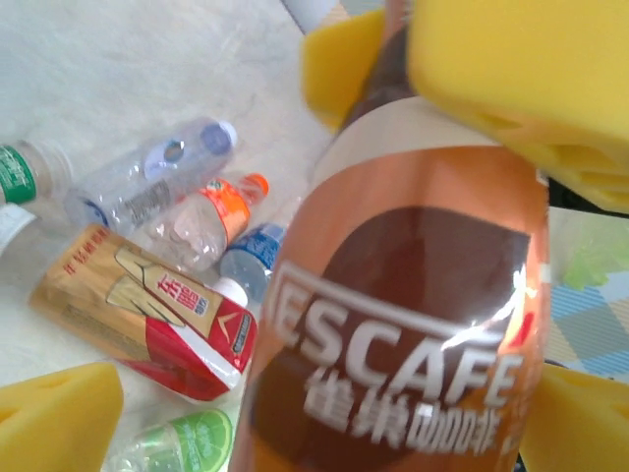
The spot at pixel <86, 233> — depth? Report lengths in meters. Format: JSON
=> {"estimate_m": 0.237}
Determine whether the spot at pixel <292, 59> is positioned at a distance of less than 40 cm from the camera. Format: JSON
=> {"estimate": false}
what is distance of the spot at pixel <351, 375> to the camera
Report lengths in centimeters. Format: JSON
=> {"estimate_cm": 6.1}
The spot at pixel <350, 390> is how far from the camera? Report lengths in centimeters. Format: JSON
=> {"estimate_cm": 6.2}
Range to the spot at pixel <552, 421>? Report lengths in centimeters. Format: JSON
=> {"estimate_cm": 7.7}
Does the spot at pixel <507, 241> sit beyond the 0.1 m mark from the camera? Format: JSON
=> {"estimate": false}
